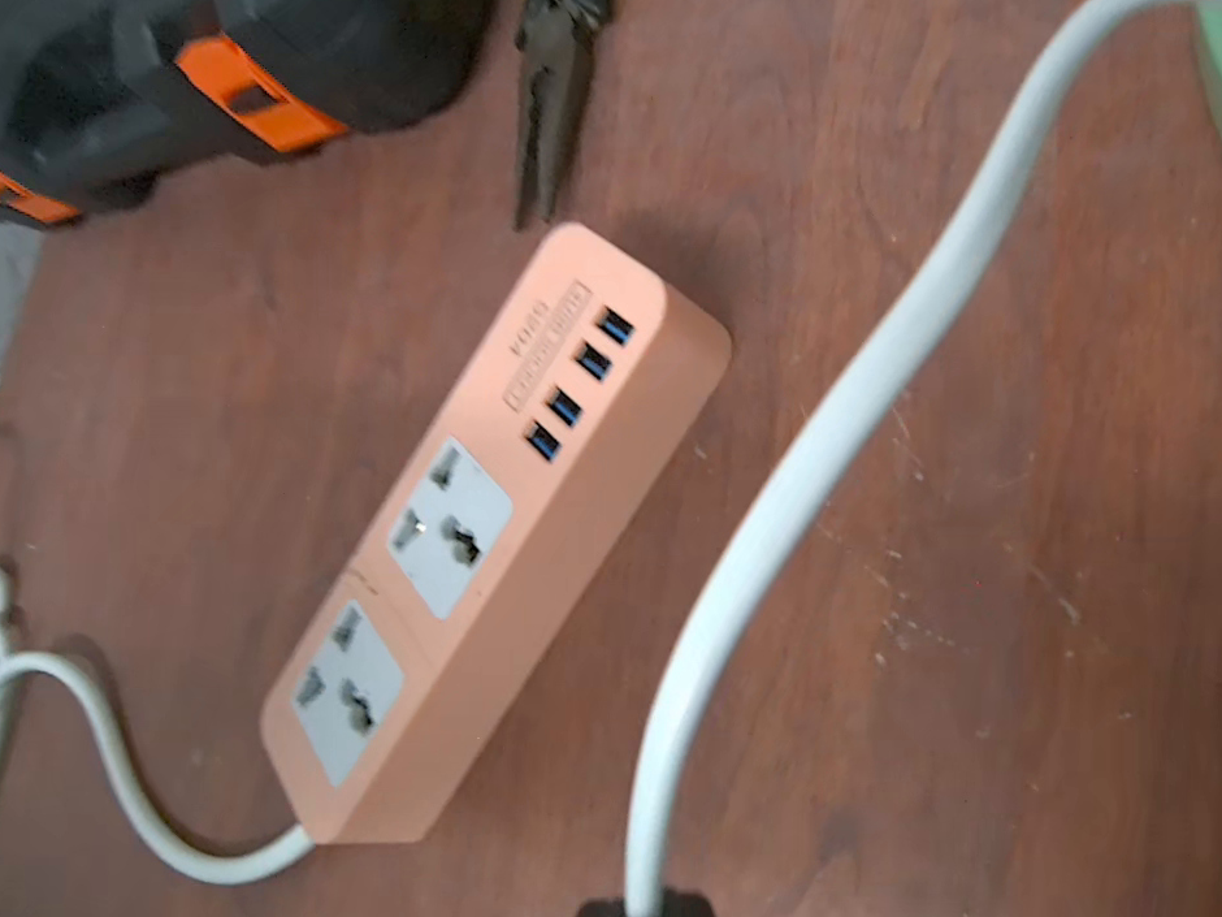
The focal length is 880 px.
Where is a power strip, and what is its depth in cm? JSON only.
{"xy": [581, 390], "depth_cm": 20.7}
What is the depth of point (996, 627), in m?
0.171
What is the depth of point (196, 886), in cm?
29.1
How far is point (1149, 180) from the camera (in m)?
0.174
